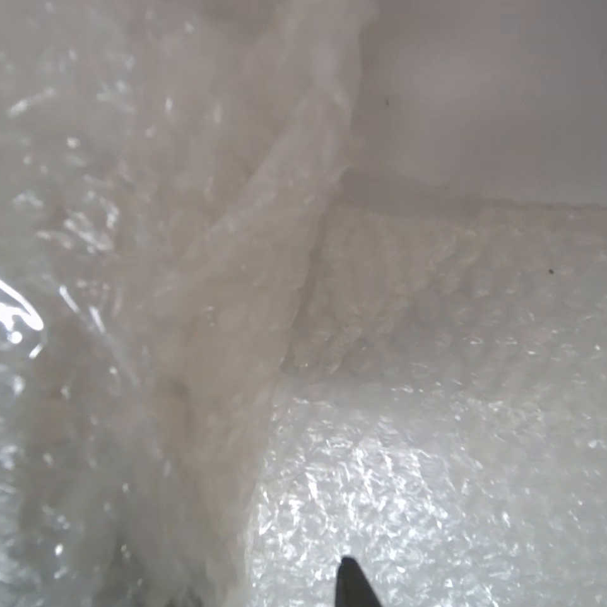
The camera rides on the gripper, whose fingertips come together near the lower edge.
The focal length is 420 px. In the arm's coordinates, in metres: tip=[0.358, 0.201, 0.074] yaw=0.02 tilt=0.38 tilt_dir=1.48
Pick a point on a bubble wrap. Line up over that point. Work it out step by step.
Bubble wrap: at (571, 432)
Where the gripper would land: (260, 478)
Offset right in the image ≈ 0.112 m
Offset up in the image ≈ 0.016 m
Image right, in the arm's axes = (cos(yaw), sin(yaw)) = (cos(0.02), sin(0.02)) = (1.000, 0.020)
Image up, in the arm's axes = (-sin(yaw), cos(yaw)) = (-0.020, 1.000)
Move = offset right * image right + offset up * image up = 0.112 * (1.000, 0.020) + 0.016 * (-0.020, 1.000) = (0.112, 0.018) m
New position = tip + move = (0.358, 0.201) + (0.112, 0.018) = (0.470, 0.219) m
Distance to move = sqrt(0.112^2 + 0.018^2) = 0.113 m
Already lined up (within 0.02 m)? 0.113 >= 0.02, so no
